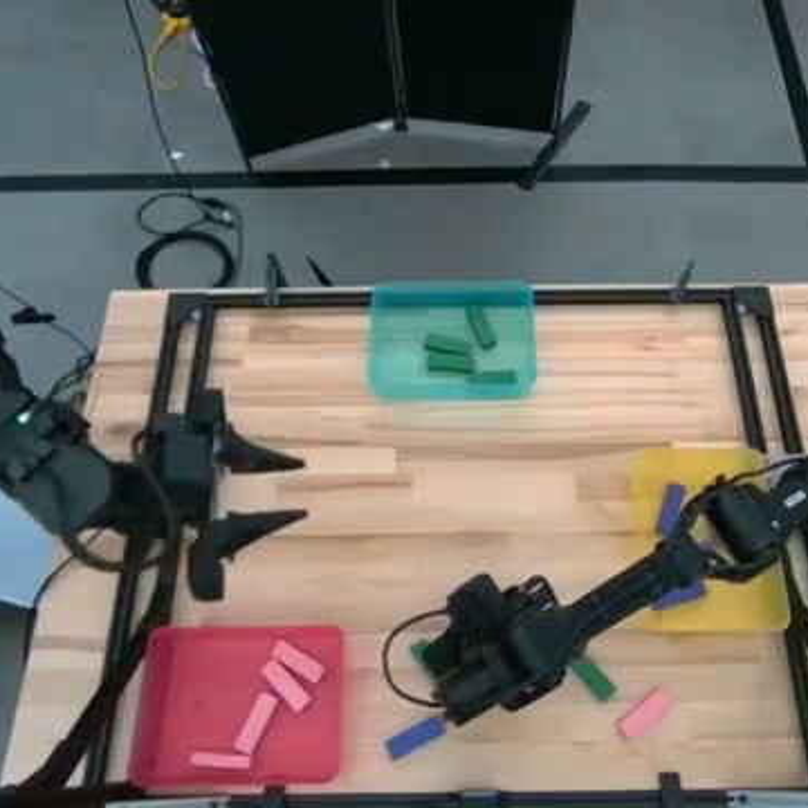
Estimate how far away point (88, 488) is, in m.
0.525
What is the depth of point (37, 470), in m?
0.521
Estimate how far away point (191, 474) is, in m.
0.566
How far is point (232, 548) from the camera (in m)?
0.601
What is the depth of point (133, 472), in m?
0.608
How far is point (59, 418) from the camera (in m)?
0.609
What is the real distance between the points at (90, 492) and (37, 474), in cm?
4.0
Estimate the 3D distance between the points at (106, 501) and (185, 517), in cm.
7.0
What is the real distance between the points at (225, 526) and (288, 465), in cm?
8.7
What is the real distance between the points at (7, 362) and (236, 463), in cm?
32.7
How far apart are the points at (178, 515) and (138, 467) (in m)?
0.054
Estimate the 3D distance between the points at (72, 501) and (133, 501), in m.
0.075
